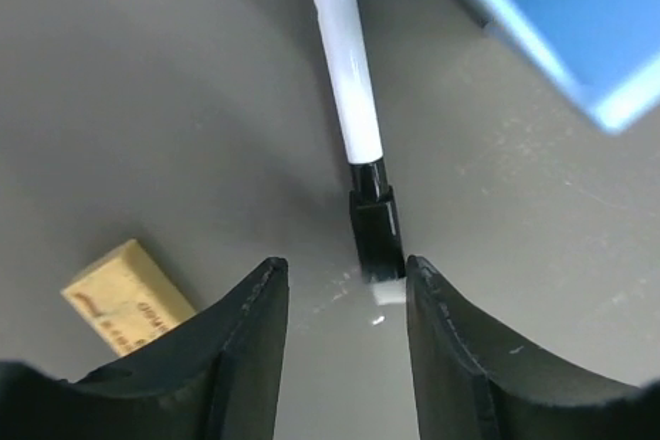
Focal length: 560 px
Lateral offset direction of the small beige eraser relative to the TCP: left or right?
left
